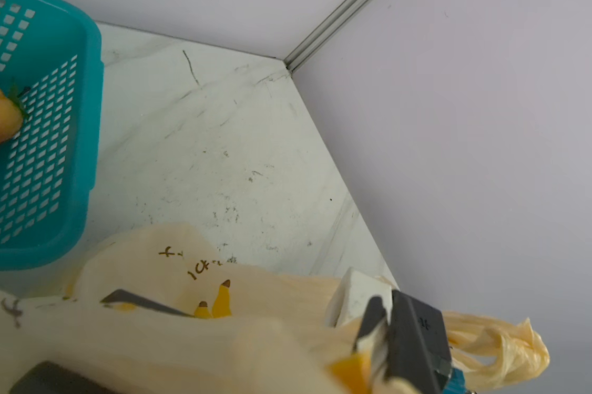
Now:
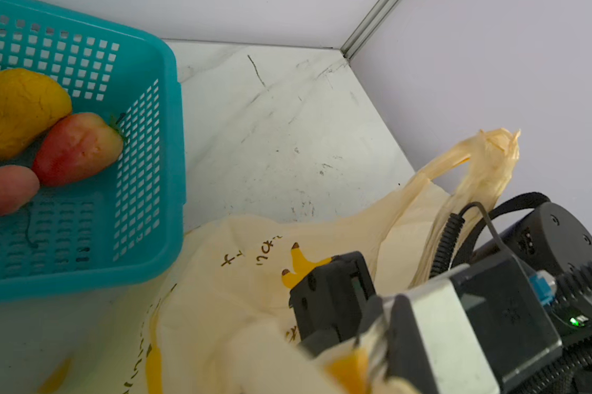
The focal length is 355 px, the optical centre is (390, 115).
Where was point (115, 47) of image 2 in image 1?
[29, 13]
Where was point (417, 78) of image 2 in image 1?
[358, 97]
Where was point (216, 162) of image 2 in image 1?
[133, 155]
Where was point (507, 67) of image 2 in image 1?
[443, 95]
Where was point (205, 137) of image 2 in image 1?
[123, 128]
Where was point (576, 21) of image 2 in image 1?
[506, 60]
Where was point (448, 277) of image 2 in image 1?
moved
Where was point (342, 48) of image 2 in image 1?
[286, 59]
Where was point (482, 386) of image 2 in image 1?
moved
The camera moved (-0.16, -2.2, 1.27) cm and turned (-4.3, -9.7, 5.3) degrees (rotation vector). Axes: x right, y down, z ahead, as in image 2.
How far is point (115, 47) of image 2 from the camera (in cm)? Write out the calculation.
Same point in image 1: (29, 13)
Lens distortion: small, but non-square pixels can throw off triangulation
Estimated depth ≈ 39.1 cm
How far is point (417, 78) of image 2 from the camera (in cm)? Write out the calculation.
Same point in image 1: (358, 97)
Lens distortion: small
With the camera's turn undone = (358, 97) rotated by (4.3, 9.7, -5.3) degrees = (415, 70)
Parallax in y = 70 - 78 = -8 px, too small to triangulate
Estimated depth ≈ 86.1 cm
